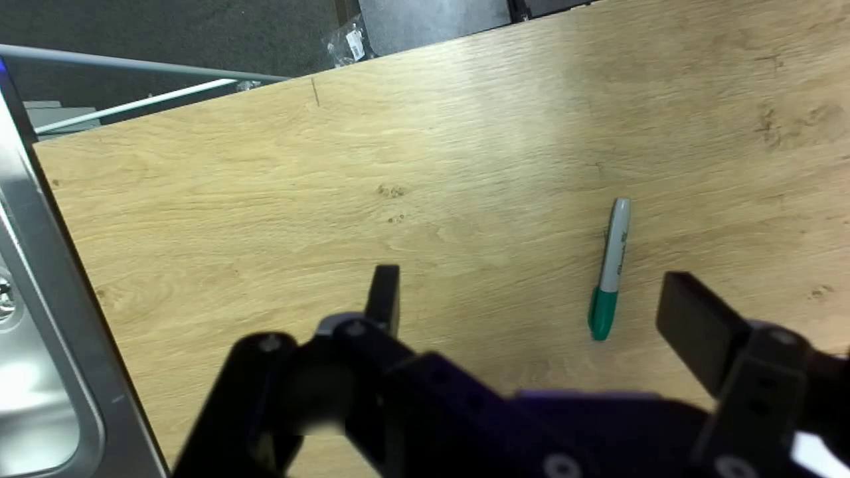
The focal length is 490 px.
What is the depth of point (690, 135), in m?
0.418
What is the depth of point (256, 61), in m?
1.336
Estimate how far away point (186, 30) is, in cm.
132.7
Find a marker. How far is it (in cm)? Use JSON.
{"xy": [611, 265], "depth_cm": 44.2}
